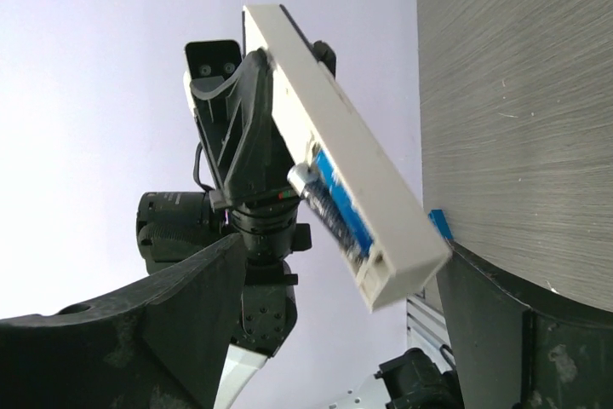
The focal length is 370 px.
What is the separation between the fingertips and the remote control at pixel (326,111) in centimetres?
5.4 cm
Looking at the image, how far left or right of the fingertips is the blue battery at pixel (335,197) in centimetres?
0.1 cm left
